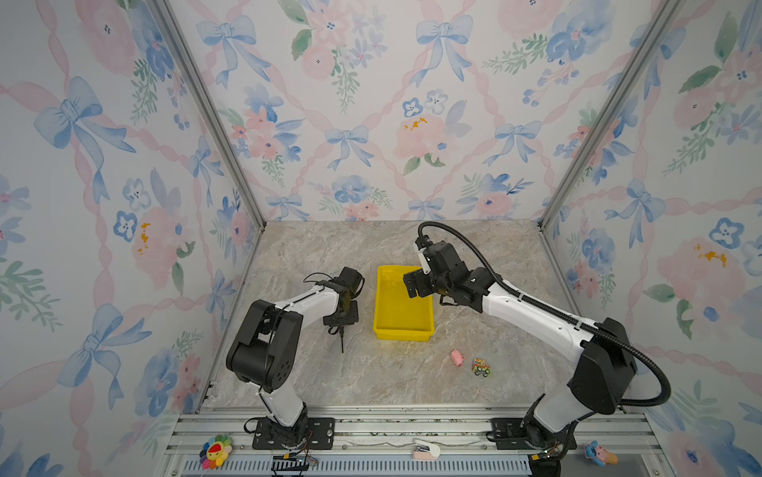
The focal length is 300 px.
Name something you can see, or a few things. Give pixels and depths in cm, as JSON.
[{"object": "white pink clip toy", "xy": [423, 450], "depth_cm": 71.7}, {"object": "pink pig toy", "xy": [456, 356], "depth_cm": 86.0}, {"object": "colourful toy car", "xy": [479, 366], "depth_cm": 84.0}, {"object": "aluminium rail frame", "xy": [369, 441], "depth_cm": 75.4}, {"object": "rainbow flower toy", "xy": [217, 450], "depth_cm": 72.0}]
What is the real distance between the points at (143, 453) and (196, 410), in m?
0.169
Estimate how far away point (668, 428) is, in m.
0.713
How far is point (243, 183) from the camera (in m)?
1.076
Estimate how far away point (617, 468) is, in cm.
71.5
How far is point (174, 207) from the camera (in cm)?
75.7
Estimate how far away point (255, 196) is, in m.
1.158
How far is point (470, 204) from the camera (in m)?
1.193
